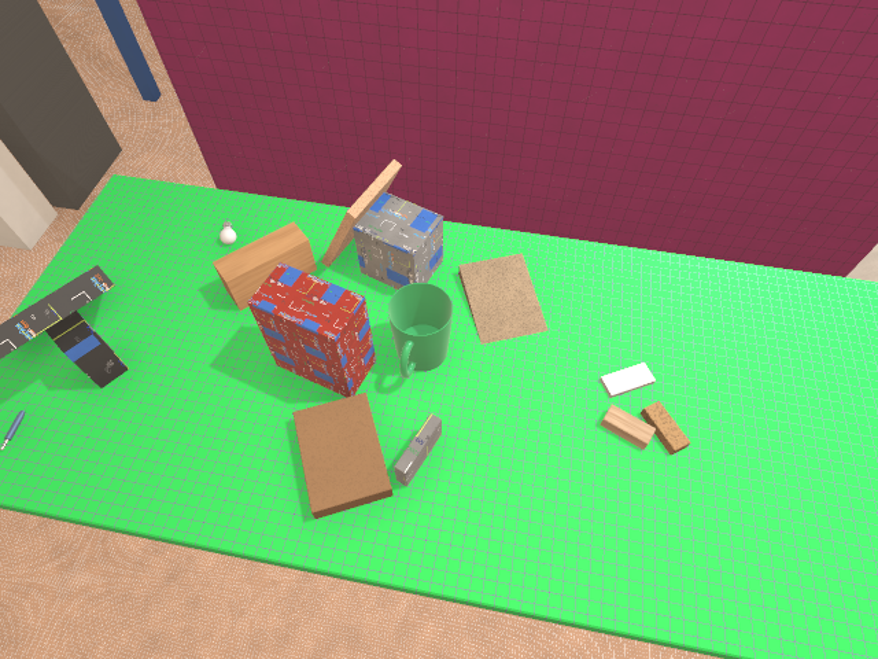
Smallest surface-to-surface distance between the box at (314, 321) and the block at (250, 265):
8.1 centimeters
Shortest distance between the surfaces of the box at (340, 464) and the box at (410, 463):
0.8 centimeters
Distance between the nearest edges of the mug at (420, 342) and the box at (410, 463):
6.0 centimeters
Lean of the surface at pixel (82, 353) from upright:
0°
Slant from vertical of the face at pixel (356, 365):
0°
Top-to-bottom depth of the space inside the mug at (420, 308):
8.8 centimeters
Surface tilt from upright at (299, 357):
0°
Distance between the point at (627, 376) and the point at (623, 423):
7.5 centimeters
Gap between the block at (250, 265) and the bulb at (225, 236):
7.3 centimeters
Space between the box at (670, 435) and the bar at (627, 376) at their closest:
2.9 centimeters
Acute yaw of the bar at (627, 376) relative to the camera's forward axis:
70°
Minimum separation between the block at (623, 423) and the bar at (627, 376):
1.8 centimeters
